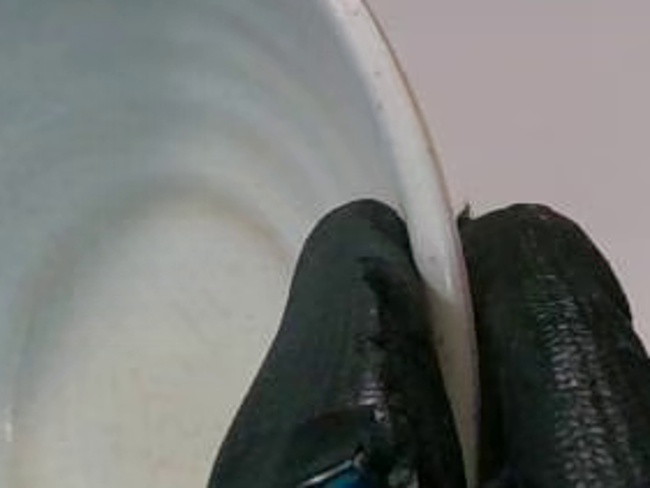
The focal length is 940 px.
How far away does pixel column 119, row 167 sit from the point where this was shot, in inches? 5.8
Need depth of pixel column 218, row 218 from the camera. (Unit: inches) 5.5
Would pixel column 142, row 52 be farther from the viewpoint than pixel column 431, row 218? yes
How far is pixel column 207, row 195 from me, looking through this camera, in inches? 5.5
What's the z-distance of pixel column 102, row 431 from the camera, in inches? 5.9
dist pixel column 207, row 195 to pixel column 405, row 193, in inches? 2.5
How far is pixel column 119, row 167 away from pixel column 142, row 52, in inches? 0.8
